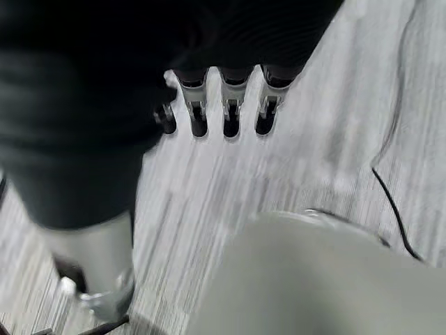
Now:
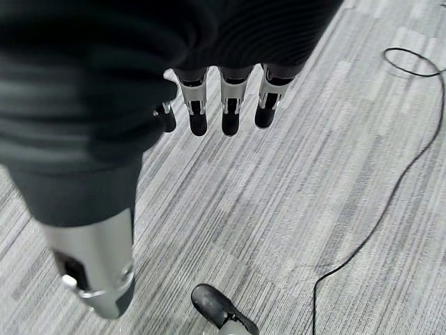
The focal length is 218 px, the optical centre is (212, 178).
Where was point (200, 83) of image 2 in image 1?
on the gripper
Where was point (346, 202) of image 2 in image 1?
[348, 94]
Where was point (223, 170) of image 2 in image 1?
hidden
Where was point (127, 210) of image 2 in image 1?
on the gripper
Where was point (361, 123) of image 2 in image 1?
[346, 20]
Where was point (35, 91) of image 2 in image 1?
on the gripper
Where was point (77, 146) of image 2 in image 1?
on the gripper
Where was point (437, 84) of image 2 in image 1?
out of view
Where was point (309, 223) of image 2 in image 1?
[316, 127]
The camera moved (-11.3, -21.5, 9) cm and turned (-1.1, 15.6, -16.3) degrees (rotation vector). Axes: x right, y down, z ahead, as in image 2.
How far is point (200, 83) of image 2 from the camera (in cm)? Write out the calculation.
In image 1: it moves with the camera, so can't triangulate
Depth by eye ≈ 13.4 cm
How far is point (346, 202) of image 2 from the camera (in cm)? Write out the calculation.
In image 1: (348, 94)
Lens distortion: small
Corrected for the turn = (348, 94) rotated by (1.1, -15.6, 16.3) degrees = (293, 129)
Parallax in y = 129 - 202 = -73 px
Pixels from centre = 129 - 178 = -49 px
Depth = (focal length × move down - pixels from centre × move ahead) / parallax = (218 × (-21.5) - (-49) × 9) / (-73) = (-4687 - (-441)) / (-73) = -4246 / (-73) = 58.2 cm
